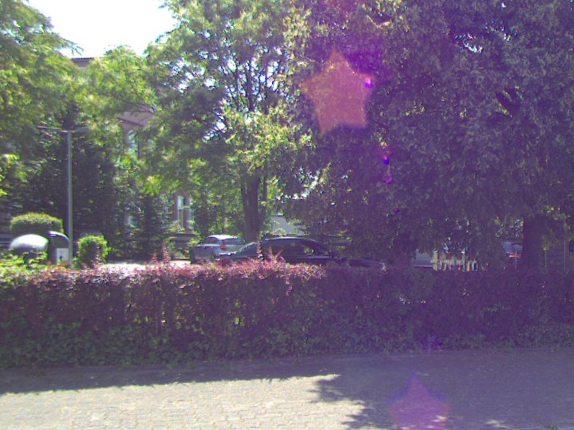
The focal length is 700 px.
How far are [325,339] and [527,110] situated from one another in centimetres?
361

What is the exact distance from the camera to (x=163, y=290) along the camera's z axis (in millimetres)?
7538

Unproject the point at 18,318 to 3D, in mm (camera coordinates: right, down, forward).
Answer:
(-2548, 972, 7263)

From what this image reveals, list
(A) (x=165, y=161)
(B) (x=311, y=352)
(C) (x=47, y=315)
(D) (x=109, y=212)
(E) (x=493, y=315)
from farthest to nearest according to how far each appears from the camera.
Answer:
(D) (x=109, y=212), (A) (x=165, y=161), (E) (x=493, y=315), (B) (x=311, y=352), (C) (x=47, y=315)

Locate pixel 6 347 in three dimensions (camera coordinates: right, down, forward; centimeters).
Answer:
(-268, 124, 728)

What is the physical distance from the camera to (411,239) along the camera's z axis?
37.5ft

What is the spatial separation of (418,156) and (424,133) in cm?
26

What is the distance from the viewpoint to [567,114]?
27.4 ft

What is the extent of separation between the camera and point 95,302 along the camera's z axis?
754 cm

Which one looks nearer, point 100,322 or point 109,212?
point 100,322

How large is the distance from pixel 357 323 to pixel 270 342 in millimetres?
1027

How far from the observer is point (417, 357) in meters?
7.85

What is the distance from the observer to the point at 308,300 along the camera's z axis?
311 inches

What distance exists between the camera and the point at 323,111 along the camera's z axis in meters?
9.07

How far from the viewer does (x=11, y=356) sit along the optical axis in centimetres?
731

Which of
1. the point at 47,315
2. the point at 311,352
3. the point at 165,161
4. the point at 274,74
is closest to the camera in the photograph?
the point at 47,315

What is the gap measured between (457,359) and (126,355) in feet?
11.8

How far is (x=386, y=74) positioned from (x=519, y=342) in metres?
3.61

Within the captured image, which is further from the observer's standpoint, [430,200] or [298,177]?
[298,177]

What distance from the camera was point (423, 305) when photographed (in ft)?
27.0

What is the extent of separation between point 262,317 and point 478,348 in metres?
2.65

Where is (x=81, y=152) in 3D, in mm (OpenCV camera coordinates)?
(-10649, -3126, 39451)

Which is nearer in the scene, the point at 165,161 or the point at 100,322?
the point at 100,322
